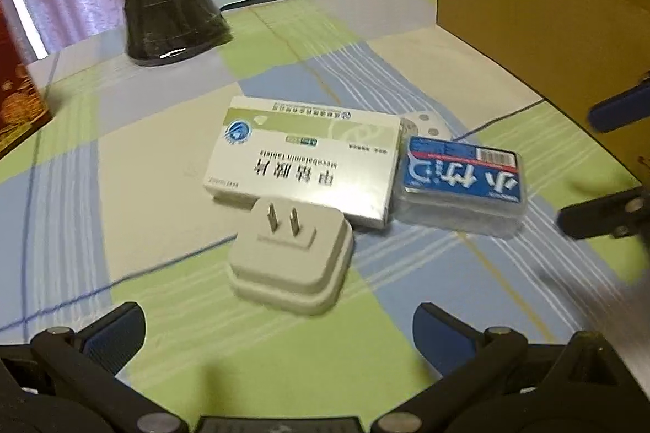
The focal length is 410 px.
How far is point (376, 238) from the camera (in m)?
0.247
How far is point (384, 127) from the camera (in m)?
0.249
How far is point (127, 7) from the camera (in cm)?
40.6
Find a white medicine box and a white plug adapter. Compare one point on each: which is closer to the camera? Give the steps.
White medicine box: at (306, 158), depth ≈ 25.4 cm
White plug adapter: at (293, 263), depth ≈ 21.3 cm
Depths: 21.3 < 25.4
Closer: white plug adapter
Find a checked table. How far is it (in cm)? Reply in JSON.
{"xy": [58, 141], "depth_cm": 36.2}
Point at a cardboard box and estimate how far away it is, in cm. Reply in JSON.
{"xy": [543, 15], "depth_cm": 27.1}
